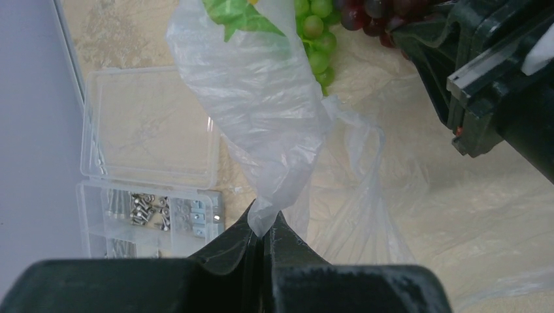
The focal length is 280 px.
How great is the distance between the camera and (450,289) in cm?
25.6

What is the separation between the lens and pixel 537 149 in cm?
10.5

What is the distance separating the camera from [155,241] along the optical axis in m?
0.355

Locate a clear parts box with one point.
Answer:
[150, 163]

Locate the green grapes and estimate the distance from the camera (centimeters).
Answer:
(317, 39), 24.2 centimeters

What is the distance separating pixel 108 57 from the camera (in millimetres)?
359

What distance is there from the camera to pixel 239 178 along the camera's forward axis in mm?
319

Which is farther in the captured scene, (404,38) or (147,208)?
(147,208)

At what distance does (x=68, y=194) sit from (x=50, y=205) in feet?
0.088

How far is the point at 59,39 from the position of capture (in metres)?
0.409

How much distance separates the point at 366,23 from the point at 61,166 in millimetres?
431

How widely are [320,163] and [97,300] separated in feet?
0.848

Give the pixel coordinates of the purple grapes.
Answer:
(375,11)

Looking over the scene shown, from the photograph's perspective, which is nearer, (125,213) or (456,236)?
(456,236)

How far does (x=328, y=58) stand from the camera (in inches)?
9.88

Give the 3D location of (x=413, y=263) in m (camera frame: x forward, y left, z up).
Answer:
(0.263, -0.124, -0.098)

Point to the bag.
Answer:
(261,117)

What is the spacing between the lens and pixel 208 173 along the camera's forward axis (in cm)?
31.3

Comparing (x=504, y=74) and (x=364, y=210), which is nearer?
(x=504, y=74)

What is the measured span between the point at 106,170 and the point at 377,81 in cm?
36.4

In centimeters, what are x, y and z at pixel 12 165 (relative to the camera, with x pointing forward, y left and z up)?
(34.2, 33.2, -0.8)
